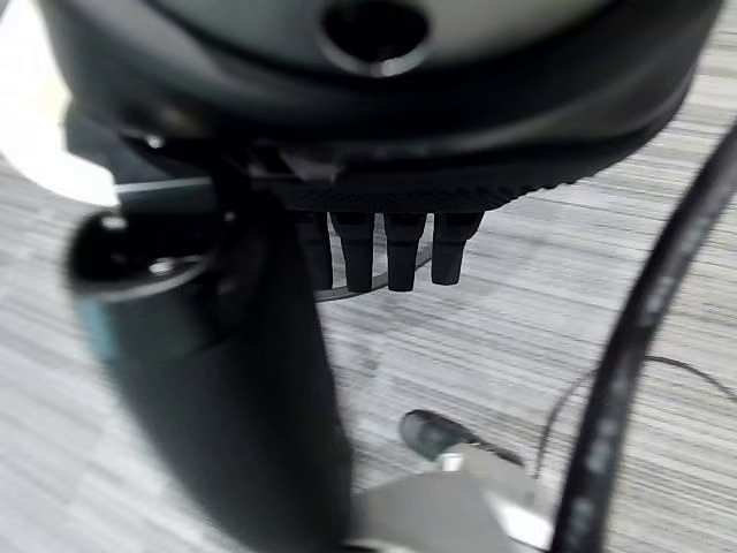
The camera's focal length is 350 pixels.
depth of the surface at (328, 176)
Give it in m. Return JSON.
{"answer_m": 0.060}

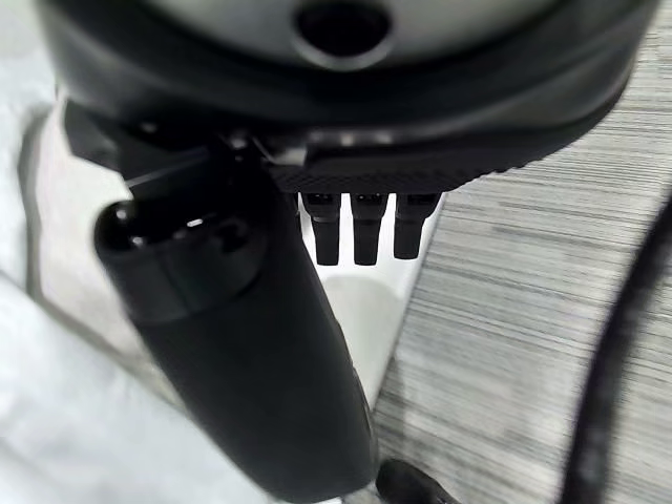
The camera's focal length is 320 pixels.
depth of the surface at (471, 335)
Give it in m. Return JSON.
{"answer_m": 0.661}

